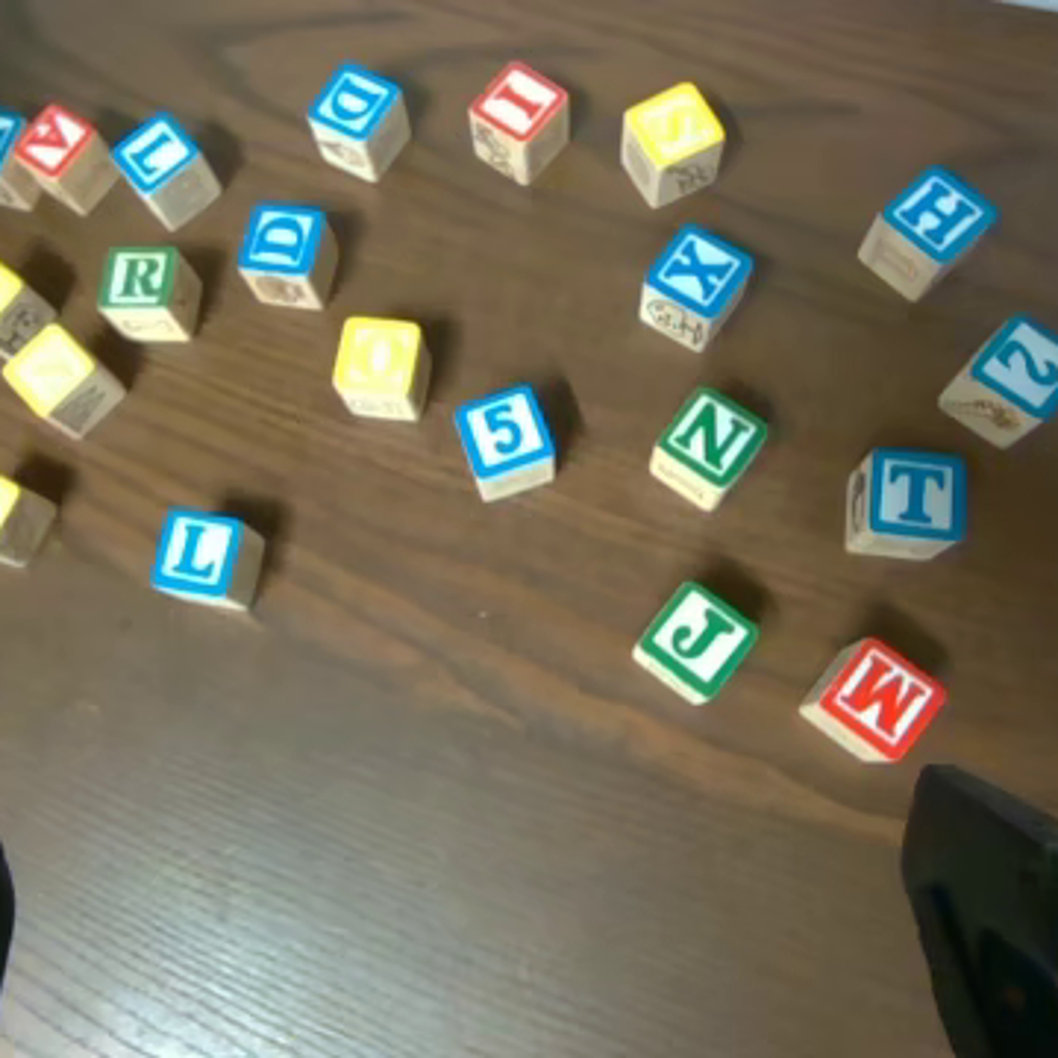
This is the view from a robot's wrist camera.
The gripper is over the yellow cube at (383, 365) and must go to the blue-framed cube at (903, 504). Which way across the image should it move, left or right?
right

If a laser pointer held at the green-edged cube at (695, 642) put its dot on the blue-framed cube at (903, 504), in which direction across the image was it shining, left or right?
right

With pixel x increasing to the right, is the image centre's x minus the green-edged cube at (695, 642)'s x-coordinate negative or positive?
negative

